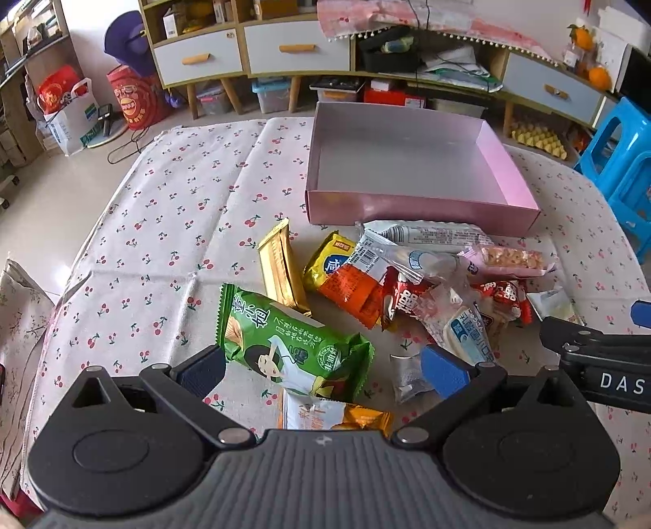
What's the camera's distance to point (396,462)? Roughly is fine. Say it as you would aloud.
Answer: Fifty-two millimetres.
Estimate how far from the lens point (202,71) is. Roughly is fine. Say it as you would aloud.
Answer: Eight hundred ninety-four millimetres.
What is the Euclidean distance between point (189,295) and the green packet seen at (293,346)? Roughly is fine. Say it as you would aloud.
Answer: One hundred thirty-five millimetres.
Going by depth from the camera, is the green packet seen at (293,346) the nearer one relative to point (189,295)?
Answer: Yes.
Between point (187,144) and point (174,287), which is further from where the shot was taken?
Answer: Point (187,144).
